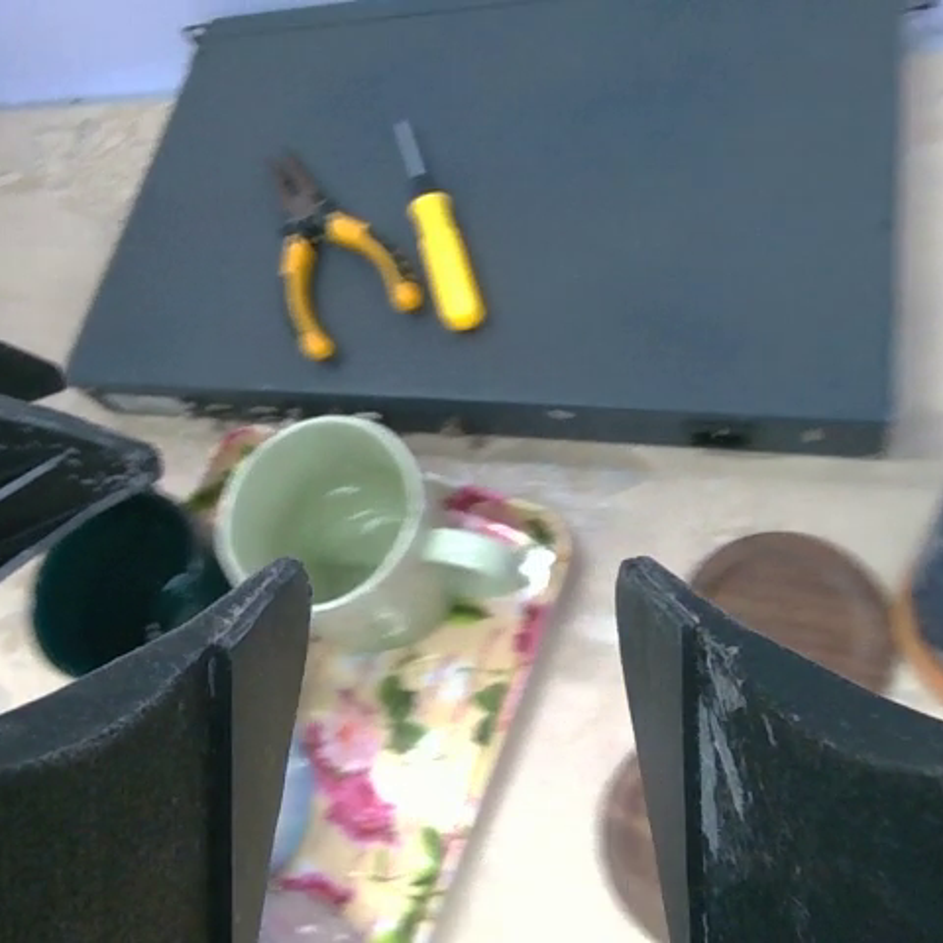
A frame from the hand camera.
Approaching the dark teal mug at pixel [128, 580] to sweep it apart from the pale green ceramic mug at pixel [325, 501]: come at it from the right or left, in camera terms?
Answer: right
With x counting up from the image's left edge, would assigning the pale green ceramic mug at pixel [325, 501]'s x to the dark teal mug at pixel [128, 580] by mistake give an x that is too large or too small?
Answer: too large
